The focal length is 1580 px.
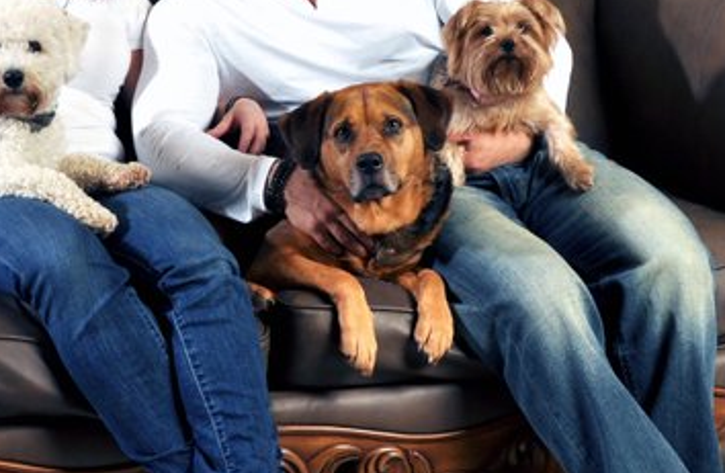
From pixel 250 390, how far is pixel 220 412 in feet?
0.18

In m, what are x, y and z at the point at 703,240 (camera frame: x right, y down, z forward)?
(0.53, 0.01, 2.54)

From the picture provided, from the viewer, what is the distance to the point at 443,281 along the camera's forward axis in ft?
7.76

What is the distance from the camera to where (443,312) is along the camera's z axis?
90.9 inches

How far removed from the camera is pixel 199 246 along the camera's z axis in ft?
7.23

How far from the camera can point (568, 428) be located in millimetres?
2234

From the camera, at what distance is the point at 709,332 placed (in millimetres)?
2355

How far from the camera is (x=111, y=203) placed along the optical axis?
2365mm

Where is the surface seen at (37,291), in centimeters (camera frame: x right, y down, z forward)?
(-44, 8, 212)

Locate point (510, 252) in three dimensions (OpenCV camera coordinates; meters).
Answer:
(0.21, 0.02, 2.32)

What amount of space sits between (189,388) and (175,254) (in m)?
0.20

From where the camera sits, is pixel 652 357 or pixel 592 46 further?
pixel 592 46

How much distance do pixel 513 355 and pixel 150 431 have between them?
0.53 meters

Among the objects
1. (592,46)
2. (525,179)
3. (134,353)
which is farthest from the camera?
(592,46)

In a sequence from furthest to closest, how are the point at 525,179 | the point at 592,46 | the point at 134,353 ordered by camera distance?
the point at 592,46, the point at 525,179, the point at 134,353

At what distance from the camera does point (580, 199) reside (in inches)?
99.1

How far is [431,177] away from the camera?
2.39 metres

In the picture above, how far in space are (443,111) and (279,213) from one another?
31cm

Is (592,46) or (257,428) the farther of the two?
(592,46)

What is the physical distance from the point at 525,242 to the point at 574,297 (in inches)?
5.0

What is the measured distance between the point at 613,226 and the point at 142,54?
33.5 inches

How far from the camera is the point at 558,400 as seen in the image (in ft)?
7.33

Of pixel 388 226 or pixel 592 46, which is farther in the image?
pixel 592 46
